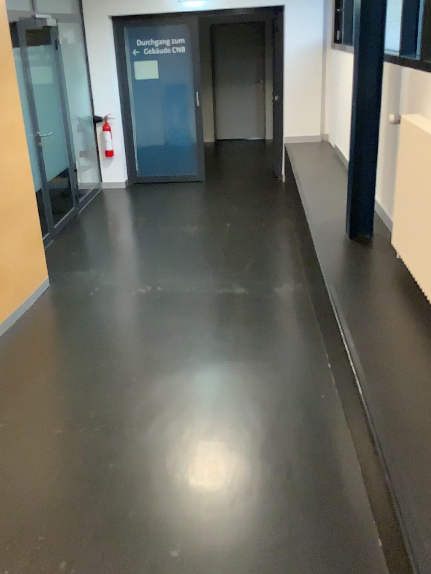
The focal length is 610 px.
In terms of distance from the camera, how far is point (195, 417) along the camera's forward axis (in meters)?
2.87

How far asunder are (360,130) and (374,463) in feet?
8.86

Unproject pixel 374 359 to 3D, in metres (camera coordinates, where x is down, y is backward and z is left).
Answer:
(0.30, -2.61, -0.67)

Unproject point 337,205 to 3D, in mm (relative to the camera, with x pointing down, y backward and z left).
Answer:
(-655, -4958, -977)

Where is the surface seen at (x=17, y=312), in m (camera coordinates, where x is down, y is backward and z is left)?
(0.18, -4.17, 1.35)

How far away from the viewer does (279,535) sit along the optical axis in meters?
2.11

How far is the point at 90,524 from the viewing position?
2197 mm

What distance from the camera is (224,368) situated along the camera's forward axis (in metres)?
3.36

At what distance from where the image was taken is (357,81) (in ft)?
13.7

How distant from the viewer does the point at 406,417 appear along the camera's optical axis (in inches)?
87.7

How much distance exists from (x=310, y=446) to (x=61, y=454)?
1.05 metres

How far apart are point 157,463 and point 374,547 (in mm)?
925

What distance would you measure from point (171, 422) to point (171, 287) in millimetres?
1935

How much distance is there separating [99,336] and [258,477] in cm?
172

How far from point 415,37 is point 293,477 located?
2598mm

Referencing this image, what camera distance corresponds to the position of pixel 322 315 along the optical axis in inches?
155

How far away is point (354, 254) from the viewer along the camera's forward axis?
378 cm

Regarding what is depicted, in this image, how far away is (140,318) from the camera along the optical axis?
409 centimetres
